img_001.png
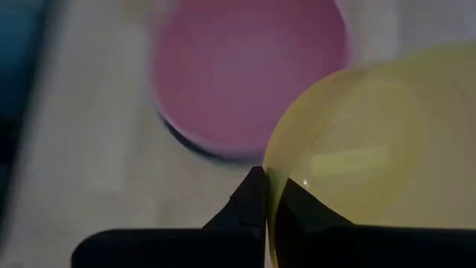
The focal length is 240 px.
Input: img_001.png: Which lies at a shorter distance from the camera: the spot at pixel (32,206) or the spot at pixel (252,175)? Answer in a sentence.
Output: The nearer one is the spot at pixel (252,175).
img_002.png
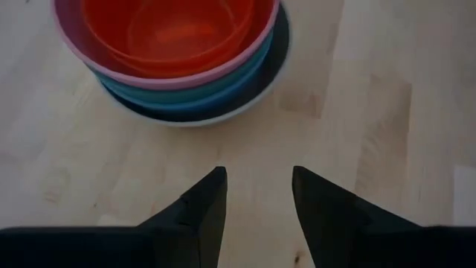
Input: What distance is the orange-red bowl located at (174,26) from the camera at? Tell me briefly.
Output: About 0.237 m from the camera.
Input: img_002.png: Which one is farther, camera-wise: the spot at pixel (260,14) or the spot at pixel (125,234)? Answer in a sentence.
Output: It would be the spot at pixel (260,14).
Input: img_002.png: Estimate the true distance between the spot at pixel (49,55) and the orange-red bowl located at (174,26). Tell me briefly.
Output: roughly 0.169 m
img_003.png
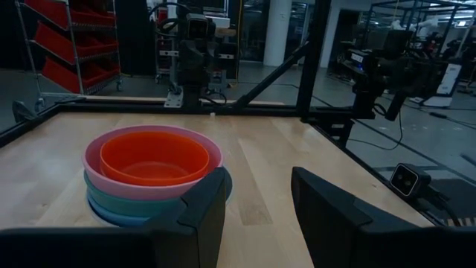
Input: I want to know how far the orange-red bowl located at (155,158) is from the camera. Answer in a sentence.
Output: It's 0.334 m away.
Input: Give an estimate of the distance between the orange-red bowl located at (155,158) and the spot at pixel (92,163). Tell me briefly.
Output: 0.089 m
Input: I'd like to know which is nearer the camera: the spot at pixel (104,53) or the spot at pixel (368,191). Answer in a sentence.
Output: The spot at pixel (368,191) is nearer the lens.
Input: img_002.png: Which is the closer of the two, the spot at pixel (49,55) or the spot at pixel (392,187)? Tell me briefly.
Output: the spot at pixel (392,187)
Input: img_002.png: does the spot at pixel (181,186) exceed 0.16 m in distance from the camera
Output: Yes.
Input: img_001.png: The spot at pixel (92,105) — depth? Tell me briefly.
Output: 0.278 m or so.
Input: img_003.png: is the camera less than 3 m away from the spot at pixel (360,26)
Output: No.
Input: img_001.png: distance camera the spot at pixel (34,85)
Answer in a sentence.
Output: That's 0.282 m.
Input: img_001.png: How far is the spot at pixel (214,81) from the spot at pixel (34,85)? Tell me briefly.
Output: Around 0.214 m, point to point.
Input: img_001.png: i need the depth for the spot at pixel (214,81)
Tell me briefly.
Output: Around 0.274 m.
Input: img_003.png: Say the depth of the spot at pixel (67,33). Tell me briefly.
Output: Depth: 2.709 m.
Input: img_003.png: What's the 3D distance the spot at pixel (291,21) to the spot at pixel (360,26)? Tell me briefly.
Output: About 1.536 m.
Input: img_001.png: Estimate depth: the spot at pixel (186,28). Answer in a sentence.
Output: That's 0.279 m.
